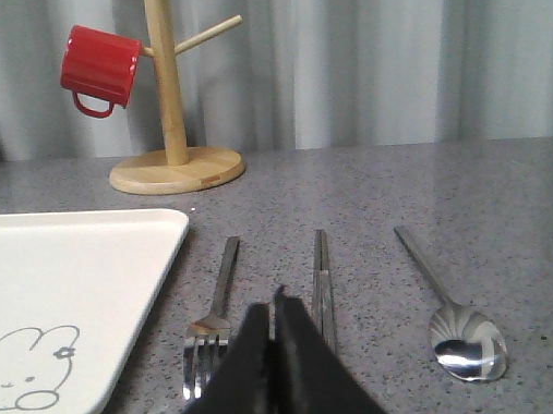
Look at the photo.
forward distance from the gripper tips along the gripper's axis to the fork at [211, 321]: 0.149 meters.
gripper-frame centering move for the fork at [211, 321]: Left by 0.034 meters; down by 0.096 meters.
